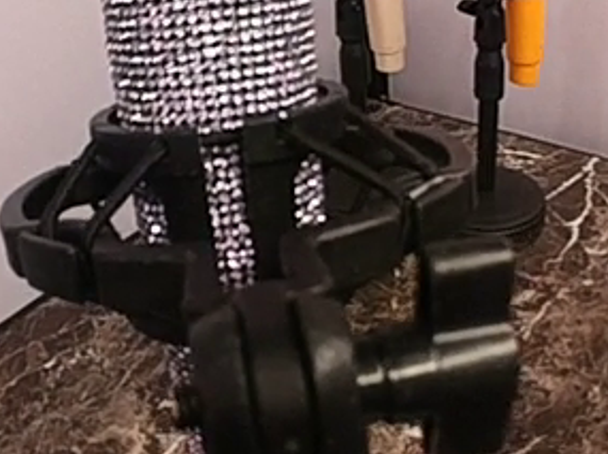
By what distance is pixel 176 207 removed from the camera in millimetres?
131

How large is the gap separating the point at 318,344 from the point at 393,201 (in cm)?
5.6

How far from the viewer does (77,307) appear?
576 millimetres

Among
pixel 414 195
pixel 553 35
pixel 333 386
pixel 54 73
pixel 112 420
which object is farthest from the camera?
pixel 553 35

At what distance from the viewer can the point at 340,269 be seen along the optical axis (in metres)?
0.114

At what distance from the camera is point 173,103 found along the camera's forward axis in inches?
5.02

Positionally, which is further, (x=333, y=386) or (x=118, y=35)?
(x=118, y=35)

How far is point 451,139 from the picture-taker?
0.739 meters

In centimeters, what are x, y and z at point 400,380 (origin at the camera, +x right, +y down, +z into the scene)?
(1.0, 1.6, 7.3)

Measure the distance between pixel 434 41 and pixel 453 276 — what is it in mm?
815

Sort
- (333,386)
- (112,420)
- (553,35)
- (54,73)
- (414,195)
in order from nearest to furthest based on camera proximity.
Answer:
(333,386)
(414,195)
(112,420)
(54,73)
(553,35)

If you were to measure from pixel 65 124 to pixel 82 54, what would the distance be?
6.0cm

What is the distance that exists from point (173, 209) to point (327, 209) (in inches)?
1.13

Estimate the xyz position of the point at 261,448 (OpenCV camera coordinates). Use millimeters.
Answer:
(-4, 22, 70)

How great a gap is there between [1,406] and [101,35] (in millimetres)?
311

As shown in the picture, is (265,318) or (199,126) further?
(199,126)

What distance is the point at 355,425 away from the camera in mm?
70

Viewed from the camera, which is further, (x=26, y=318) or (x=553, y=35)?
(x=553, y=35)

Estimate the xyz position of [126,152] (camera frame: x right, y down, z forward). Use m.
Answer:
(-0.032, -0.013, 0.130)

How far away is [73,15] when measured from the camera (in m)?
0.560

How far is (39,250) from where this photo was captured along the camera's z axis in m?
0.119

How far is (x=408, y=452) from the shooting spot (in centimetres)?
42.7

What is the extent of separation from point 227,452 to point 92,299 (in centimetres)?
5.8
